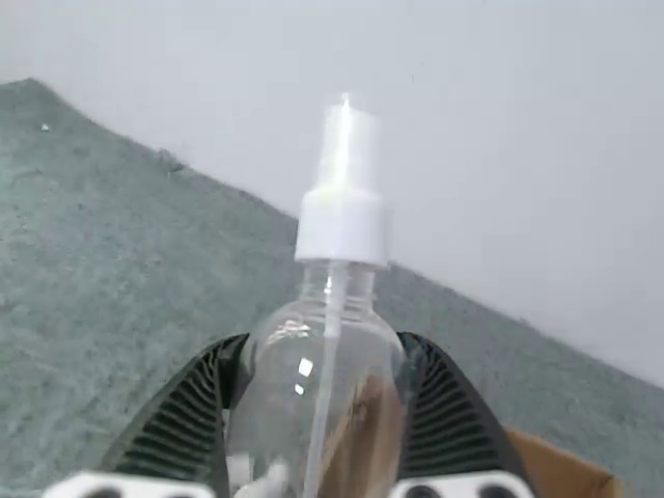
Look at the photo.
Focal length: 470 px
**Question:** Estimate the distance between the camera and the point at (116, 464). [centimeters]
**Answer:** Maybe 7.6 centimeters.

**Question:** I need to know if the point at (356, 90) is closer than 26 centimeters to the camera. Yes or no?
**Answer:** no

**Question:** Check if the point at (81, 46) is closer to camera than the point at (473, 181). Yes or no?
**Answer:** no

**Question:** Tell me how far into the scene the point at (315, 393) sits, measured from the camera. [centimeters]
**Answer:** Estimated at 10.3 centimeters.

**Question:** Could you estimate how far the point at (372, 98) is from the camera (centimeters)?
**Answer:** Maybe 37.6 centimeters.

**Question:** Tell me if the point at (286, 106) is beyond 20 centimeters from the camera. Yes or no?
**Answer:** yes

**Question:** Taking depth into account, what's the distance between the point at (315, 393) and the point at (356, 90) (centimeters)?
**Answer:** 32.1 centimeters

